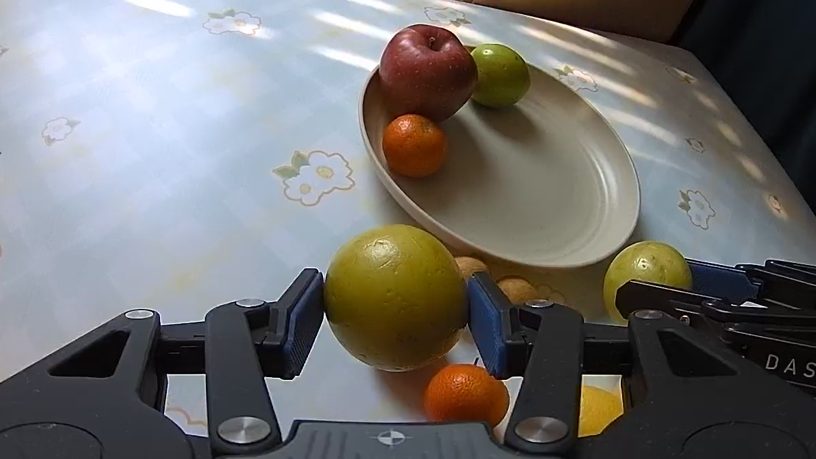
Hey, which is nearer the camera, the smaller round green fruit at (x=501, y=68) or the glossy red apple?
the glossy red apple
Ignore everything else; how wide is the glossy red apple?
2 inches
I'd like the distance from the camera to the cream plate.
13 inches
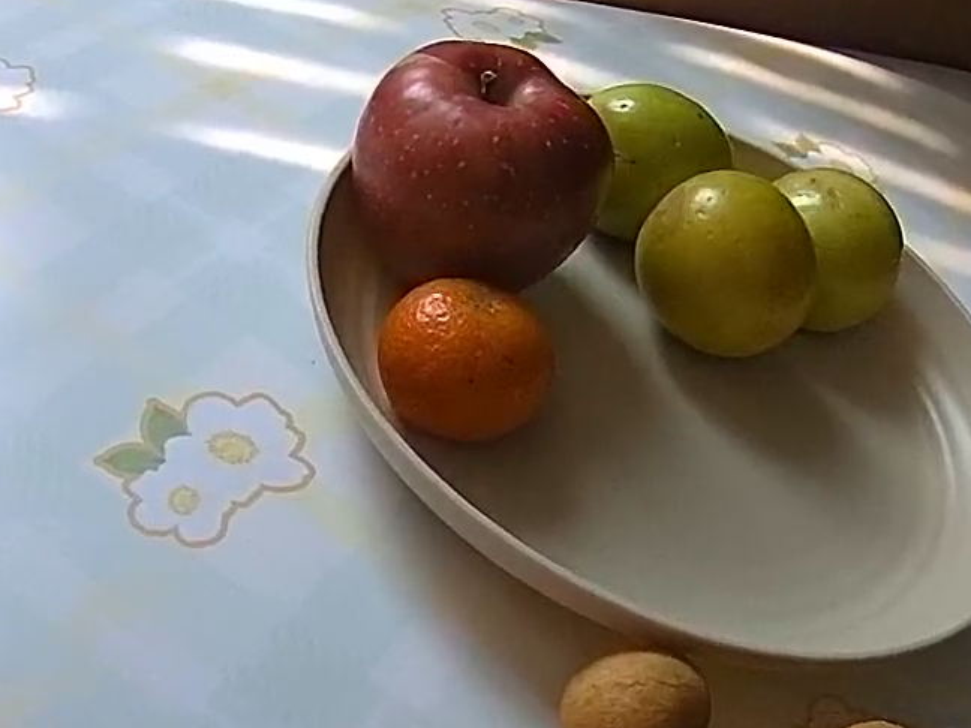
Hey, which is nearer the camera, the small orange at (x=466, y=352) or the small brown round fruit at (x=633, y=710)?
the small brown round fruit
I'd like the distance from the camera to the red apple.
9 inches
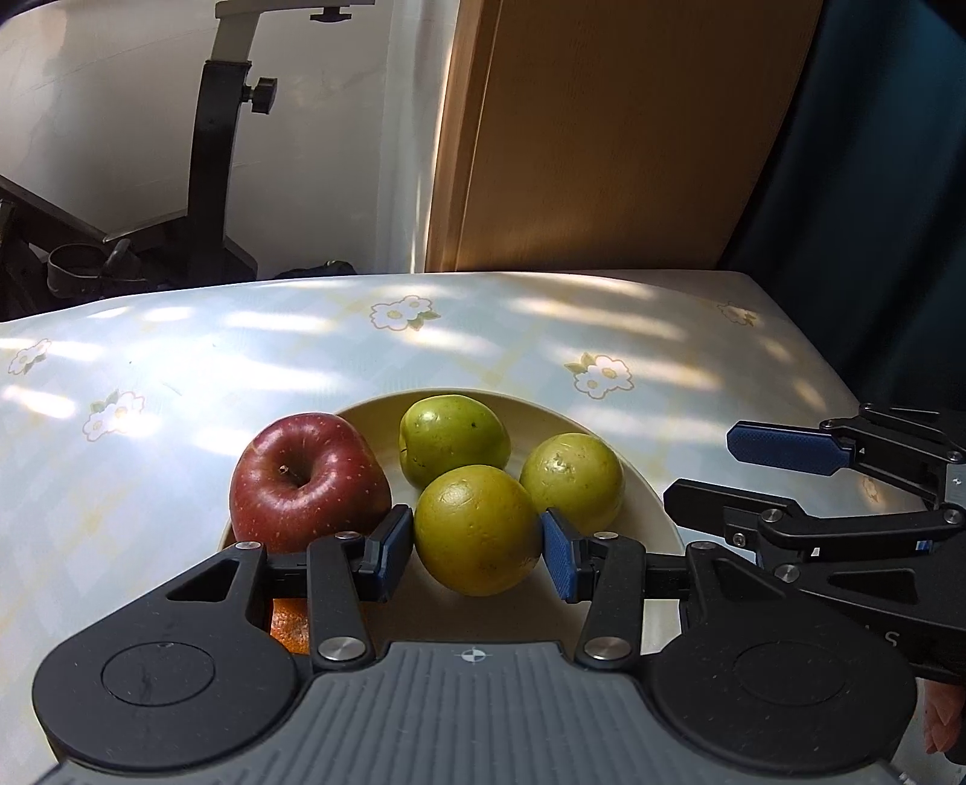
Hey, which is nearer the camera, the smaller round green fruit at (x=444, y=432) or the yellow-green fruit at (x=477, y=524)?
the yellow-green fruit
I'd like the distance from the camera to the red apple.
6 inches
